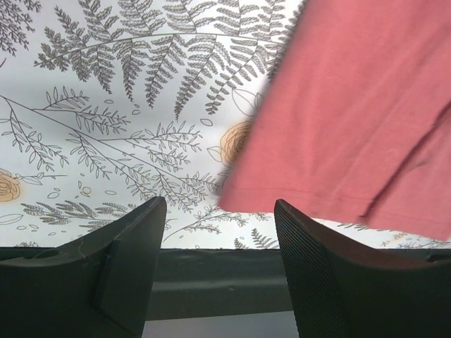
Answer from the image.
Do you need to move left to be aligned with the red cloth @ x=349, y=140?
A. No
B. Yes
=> A. No
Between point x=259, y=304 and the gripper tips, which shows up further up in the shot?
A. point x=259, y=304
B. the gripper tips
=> B. the gripper tips
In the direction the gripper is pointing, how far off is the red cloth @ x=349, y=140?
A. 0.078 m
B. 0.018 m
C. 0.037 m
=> A. 0.078 m
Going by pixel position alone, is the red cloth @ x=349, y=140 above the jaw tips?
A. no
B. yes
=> B. yes
